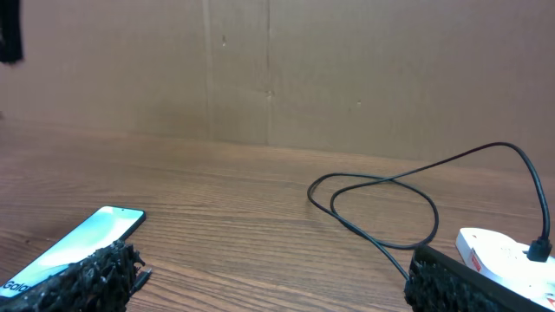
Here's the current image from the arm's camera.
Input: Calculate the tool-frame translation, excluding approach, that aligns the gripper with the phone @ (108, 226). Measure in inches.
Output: 8.9 inches left, 6.9 inches down
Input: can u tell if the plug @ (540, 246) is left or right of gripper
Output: Right
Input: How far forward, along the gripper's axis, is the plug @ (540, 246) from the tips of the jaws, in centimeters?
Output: Around 14.8 centimeters
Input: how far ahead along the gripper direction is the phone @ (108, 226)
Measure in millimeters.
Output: Around 231 millimeters
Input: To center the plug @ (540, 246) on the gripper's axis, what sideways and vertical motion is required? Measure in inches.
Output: 10.5 inches right, 5.1 inches down
